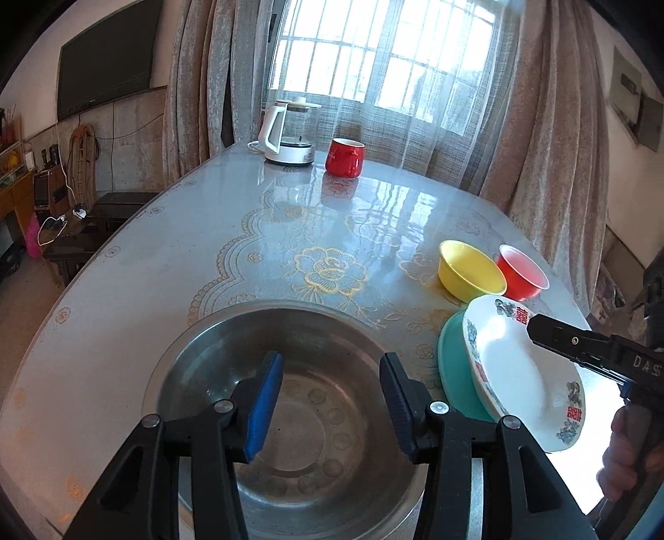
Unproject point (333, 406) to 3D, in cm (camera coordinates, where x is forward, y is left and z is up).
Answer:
(18.7, -0.2, -9.2)

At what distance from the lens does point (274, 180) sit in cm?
49.7

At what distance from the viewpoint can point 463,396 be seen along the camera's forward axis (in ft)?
0.658

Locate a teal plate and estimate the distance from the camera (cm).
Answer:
(455, 370), 22.1 cm

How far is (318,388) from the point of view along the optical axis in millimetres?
197

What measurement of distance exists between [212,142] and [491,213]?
1.048 meters

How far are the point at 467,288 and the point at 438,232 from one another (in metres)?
0.209

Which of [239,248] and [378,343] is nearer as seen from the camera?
[378,343]

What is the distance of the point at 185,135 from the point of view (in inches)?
33.93

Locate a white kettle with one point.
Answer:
(286, 133)

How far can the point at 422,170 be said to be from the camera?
1015mm

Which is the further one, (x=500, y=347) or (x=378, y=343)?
(x=500, y=347)

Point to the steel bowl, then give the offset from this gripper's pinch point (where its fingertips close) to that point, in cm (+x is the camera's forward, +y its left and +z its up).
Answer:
[291, 416], offset (4.6, 3.0, -6.1)

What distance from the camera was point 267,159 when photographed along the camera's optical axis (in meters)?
0.595

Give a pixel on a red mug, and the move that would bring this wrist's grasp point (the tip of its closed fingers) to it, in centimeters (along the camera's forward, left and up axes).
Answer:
[345, 157], offset (40.1, -3.4, 34.1)

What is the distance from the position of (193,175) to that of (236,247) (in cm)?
31.9

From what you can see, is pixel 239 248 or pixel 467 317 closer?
pixel 467 317

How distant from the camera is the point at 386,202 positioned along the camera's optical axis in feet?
1.685

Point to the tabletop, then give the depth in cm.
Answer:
[174,266], 26.5 cm

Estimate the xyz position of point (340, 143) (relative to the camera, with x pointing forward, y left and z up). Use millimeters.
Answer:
(522, -23, 340)

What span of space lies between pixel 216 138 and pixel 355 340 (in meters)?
0.997

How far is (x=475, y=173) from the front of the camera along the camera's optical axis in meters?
0.949
